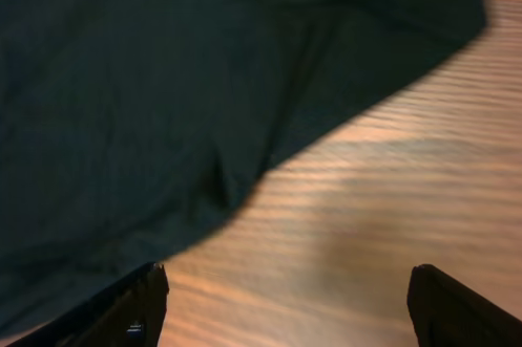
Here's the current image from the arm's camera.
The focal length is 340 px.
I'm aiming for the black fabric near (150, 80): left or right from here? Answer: left
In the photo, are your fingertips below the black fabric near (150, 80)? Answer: yes
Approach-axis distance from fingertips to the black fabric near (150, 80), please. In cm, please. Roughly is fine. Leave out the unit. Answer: 20
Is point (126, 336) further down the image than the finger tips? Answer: yes
